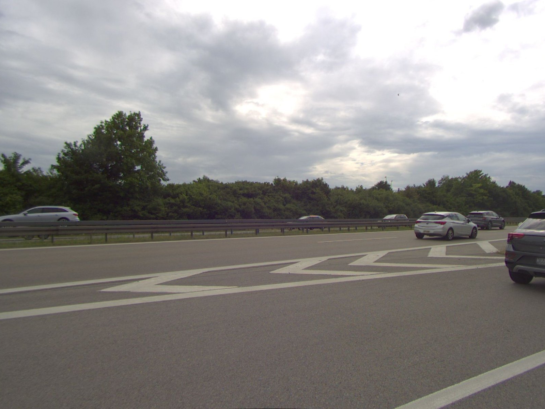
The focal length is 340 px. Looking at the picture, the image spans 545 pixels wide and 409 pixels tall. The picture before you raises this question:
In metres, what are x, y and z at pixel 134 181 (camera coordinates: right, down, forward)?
(-15.56, -2.44, 37.58)

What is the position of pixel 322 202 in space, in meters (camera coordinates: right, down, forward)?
(7.21, -0.19, 48.84)

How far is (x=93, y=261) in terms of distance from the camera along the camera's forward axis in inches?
336

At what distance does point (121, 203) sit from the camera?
33.6 m

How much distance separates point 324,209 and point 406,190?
30.3 meters

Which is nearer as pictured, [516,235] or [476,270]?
[516,235]

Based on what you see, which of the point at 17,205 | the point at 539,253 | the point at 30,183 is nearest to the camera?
the point at 539,253

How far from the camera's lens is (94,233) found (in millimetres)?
14132

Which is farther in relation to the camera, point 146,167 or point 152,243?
point 146,167

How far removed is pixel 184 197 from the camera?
37.2m

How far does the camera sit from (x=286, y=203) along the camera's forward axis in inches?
1742

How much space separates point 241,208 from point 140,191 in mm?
11373

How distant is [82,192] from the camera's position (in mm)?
31732

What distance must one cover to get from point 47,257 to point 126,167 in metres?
28.3

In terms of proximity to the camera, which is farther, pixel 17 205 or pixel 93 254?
pixel 17 205

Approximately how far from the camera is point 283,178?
52.0 metres

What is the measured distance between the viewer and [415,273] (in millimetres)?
7672

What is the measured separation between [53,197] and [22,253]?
27.3 m

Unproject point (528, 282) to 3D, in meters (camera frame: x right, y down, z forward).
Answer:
(5.28, 1.54, 6.92)

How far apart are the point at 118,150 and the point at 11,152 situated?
926 centimetres

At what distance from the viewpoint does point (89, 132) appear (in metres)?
34.6

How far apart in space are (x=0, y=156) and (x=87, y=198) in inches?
317

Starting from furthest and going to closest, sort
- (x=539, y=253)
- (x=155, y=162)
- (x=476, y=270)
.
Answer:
(x=155, y=162), (x=476, y=270), (x=539, y=253)
